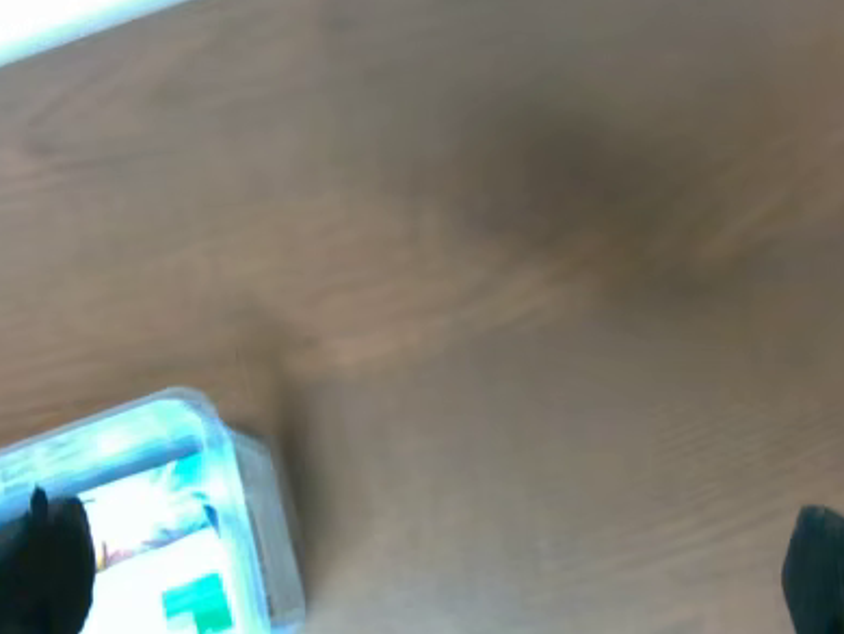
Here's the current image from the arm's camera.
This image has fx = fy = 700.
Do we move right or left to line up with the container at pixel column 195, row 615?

Left

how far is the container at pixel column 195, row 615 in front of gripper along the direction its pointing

Around 173 millimeters

